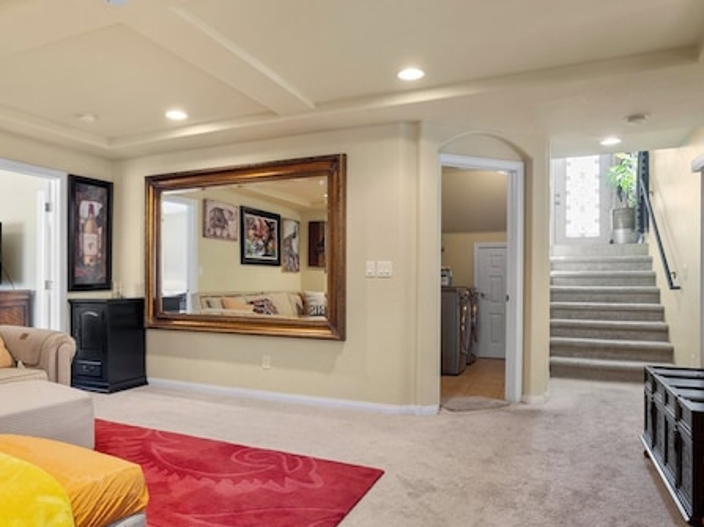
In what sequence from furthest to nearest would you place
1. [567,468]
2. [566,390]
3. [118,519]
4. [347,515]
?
[566,390] > [567,468] > [347,515] > [118,519]

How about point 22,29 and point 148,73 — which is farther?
point 148,73

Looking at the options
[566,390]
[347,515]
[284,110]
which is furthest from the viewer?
[566,390]

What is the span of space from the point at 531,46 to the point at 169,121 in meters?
2.90

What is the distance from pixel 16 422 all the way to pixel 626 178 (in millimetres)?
7947

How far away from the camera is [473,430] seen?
3.54 metres

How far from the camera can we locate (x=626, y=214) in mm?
7455

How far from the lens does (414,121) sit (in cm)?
399

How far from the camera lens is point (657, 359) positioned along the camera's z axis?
5406 mm

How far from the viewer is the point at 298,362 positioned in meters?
4.26

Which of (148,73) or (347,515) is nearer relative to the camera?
(347,515)

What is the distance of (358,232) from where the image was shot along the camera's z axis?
4113 millimetres

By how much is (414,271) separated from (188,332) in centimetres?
231

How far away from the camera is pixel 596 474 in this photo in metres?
2.76

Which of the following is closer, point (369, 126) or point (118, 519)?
point (118, 519)

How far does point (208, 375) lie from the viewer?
463cm

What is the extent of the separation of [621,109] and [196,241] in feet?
12.1

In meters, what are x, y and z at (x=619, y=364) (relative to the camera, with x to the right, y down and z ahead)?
(2.82, 1.08, 5.38)

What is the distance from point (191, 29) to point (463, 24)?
55.0 inches

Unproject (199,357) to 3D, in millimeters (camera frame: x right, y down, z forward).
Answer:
(-1472, 911, 4680)

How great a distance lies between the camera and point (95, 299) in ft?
15.0

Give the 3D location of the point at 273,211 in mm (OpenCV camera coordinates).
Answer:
(-715, -461, 4472)

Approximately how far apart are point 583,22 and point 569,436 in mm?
2536
